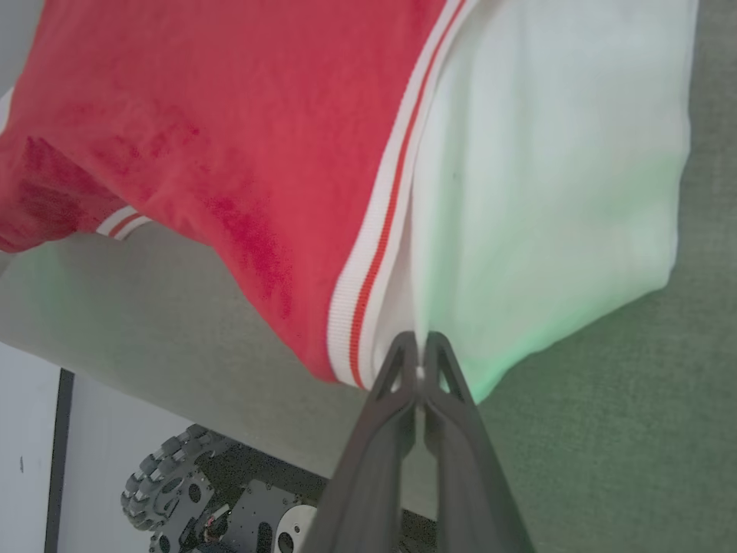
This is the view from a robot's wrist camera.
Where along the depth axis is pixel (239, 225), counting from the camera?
17.9 cm
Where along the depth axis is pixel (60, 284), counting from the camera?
32.5 cm
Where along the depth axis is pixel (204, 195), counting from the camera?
18.8 cm
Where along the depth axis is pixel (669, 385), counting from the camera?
10.9 cm
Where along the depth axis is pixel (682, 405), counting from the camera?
10.6 cm
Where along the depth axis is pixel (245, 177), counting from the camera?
18.6 cm
